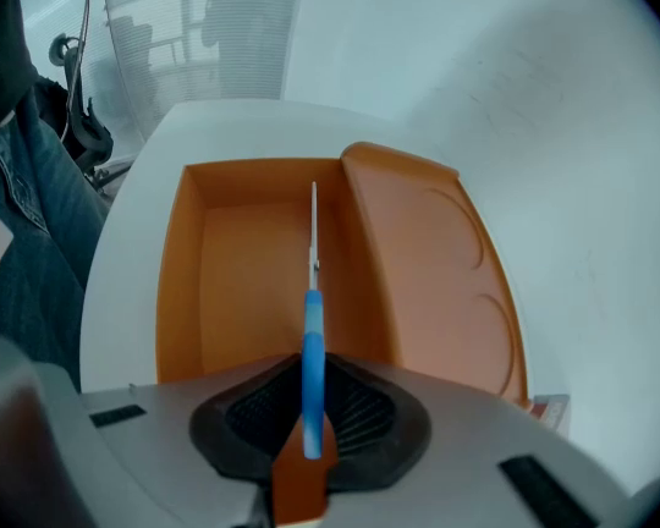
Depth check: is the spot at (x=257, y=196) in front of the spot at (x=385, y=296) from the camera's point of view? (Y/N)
N
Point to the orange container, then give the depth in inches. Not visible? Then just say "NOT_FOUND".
(x=182, y=275), 4 in
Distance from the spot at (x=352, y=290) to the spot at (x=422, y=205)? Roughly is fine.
4 in
